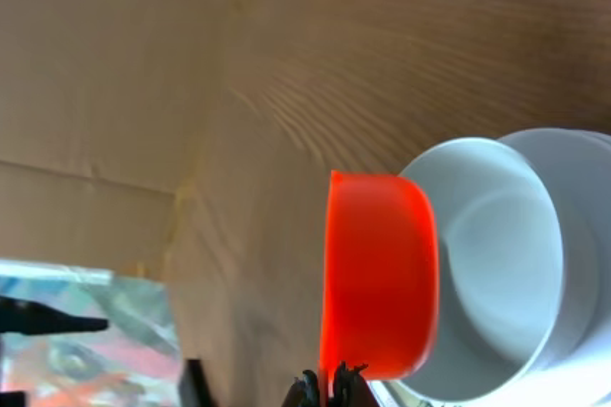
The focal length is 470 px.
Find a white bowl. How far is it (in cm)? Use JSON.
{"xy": [514, 239], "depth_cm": 22.9}
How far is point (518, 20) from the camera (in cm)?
29.6
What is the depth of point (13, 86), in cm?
77.6
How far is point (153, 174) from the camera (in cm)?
93.8
